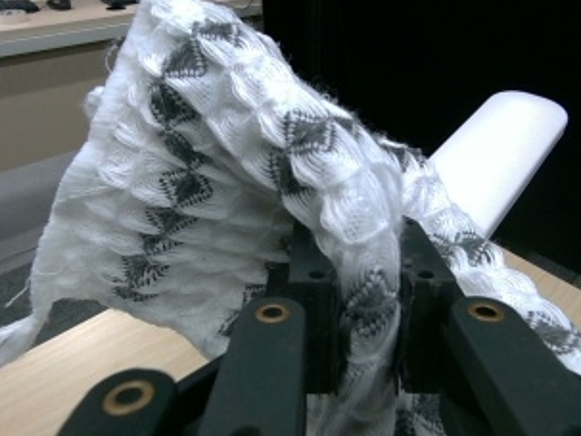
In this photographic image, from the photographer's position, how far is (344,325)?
8.0 centimetres

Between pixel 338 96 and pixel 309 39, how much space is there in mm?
228

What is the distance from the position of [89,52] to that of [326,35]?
2.627 ft

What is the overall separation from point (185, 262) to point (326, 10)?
149.2 cm

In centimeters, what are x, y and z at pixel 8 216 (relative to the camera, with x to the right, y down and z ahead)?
(-116.9, -0.8, 181.1)

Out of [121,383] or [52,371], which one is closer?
[121,383]

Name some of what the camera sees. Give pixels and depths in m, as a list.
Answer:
- cloth (200,179): 0.095 m

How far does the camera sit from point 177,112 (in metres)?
0.090

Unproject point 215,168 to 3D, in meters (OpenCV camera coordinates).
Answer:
(-0.016, -0.011, 0.094)

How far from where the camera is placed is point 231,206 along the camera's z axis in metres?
0.098

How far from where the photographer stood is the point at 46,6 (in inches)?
59.05

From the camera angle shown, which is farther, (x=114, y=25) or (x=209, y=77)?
(x=114, y=25)

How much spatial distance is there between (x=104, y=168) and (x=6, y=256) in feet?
5.992

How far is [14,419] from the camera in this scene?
16.87 inches

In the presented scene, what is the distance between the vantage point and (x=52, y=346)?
0.495 m

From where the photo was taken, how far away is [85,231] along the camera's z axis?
0.330ft

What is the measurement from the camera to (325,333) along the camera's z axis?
0.077 metres

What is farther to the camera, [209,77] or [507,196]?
[507,196]
